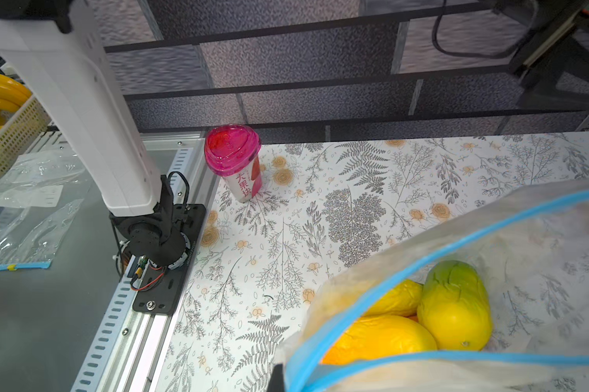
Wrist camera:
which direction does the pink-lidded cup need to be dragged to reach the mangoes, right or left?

right

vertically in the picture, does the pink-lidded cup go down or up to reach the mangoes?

down

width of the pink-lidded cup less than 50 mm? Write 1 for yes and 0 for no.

0

